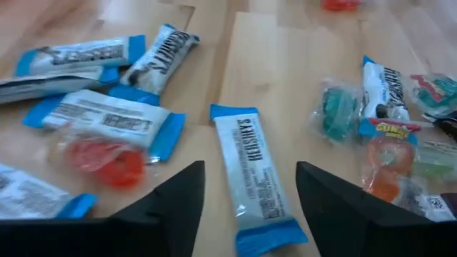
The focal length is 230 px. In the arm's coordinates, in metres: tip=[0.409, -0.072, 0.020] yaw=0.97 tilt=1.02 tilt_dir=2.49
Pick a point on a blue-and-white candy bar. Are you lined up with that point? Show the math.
Blue-and-white candy bar: at (253, 178)
Going straight down, the gripper lands at: (246, 186)
Offset right in the picture ≈ 0.004 m
Offset up in the picture ≈ 0.005 m
Picture right, in the arm's axes = (cos(yaw), sin(yaw)) = (cos(0.97), sin(0.97)) = (0.565, 0.825)
Picture up, in the arm's axes = (-sin(yaw), cos(yaw)) = (-0.825, 0.565)
Move = offset right * picture right + offset up * picture up = 0.004 * (0.565, 0.825) + 0.005 * (-0.825, 0.565) = (-0.002, 0.006) m
New position = tip + move = (0.409, -0.072) + (-0.002, 0.006) = (0.407, -0.066) m
Distance to move = sqrt((-0.002)^2 + 0.006^2) = 0.006 m
Lined up (within 0.02 m)? 0.006 < 0.02, so yes
